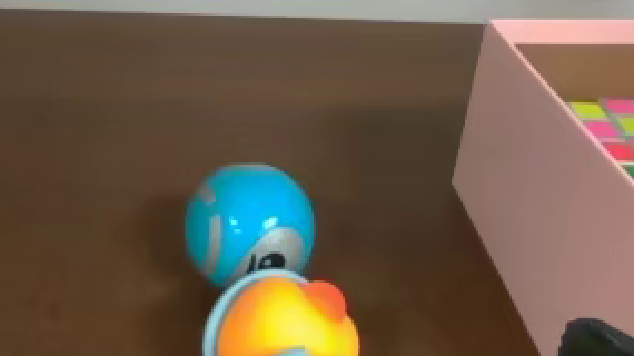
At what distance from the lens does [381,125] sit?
486 millimetres

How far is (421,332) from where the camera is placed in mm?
342

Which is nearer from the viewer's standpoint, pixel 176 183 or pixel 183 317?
pixel 183 317

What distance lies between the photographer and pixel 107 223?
381 millimetres

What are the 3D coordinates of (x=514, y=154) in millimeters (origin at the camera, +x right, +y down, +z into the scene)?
(91, -12, 355)

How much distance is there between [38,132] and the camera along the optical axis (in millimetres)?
445

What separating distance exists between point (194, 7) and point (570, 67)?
337 millimetres

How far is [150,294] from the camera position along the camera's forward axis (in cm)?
34.2

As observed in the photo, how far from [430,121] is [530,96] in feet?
0.531

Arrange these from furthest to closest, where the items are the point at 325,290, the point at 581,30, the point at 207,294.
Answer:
the point at 581,30
the point at 207,294
the point at 325,290

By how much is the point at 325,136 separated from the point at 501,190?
134mm

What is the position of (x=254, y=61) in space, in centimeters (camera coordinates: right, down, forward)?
(-4.9, -9.0, 55.0)

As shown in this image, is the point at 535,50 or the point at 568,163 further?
the point at 535,50

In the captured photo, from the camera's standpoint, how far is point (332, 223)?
399mm

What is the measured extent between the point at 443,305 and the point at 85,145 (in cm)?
23.2

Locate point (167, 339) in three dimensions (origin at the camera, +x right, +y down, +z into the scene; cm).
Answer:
(-6.7, 7.1, 32.2)

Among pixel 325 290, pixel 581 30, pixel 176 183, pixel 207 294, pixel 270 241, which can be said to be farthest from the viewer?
pixel 176 183

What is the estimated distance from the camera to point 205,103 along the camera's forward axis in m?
0.494

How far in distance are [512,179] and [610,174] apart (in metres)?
0.084

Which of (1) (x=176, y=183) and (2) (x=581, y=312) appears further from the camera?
(1) (x=176, y=183)

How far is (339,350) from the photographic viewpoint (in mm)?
274

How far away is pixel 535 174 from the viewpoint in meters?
0.336

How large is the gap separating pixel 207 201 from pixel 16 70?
0.882ft
